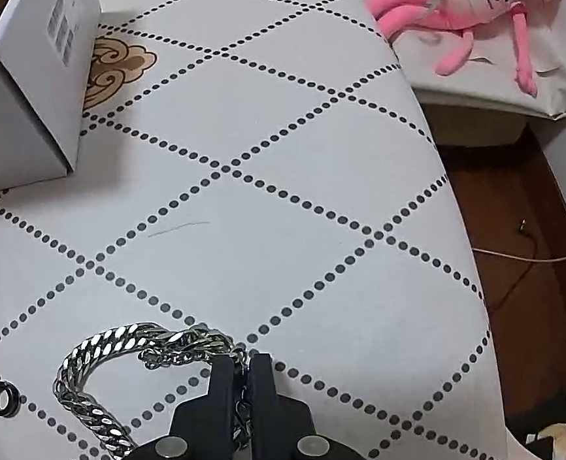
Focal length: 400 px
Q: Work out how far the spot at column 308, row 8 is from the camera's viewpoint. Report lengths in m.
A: 0.193 m
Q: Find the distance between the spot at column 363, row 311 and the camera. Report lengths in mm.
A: 132 mm
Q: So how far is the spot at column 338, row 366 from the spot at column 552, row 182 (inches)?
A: 26.8 in
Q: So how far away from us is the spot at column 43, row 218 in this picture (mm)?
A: 139 mm
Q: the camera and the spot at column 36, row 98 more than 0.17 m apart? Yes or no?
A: no
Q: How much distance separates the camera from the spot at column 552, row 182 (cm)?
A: 60.2 cm
